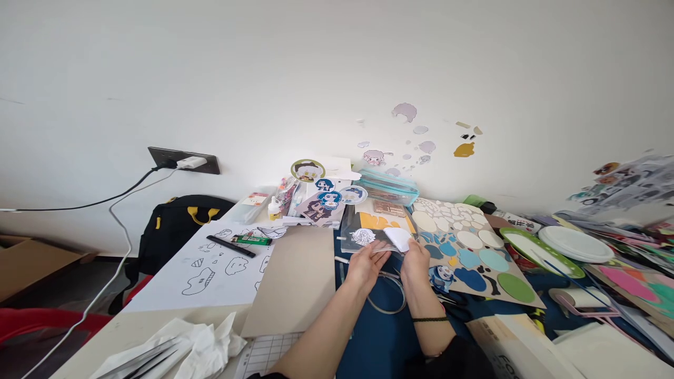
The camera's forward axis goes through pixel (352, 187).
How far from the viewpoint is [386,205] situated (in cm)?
50.4

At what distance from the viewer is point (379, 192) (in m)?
0.522

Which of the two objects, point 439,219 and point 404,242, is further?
point 439,219

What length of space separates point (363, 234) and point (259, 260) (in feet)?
0.775

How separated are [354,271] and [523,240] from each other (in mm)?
546

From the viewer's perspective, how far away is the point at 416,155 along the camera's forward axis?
0.539 metres

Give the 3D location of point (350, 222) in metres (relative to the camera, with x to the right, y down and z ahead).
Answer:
(-0.004, 0.123, 0.438)

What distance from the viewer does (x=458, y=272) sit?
1.288ft

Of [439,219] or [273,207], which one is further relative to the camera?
[439,219]

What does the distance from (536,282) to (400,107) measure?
72.2 cm

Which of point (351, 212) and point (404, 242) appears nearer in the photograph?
point (404, 242)

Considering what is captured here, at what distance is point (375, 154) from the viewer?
0.533 m

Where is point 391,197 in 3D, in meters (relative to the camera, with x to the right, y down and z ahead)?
(0.125, 0.043, 0.521)

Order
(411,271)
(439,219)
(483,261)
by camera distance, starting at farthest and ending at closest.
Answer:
(439,219), (483,261), (411,271)

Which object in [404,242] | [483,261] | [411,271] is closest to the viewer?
[411,271]

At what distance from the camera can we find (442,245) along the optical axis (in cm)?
45.2

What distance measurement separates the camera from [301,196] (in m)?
0.410

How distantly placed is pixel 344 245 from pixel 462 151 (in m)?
0.524

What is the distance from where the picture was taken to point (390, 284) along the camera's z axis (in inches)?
14.06

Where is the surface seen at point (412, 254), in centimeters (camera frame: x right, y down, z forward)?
(12.0, 17.6, 32.8)

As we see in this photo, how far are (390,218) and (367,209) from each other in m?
0.073

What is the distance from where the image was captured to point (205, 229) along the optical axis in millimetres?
412

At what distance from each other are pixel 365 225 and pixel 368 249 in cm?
8.1
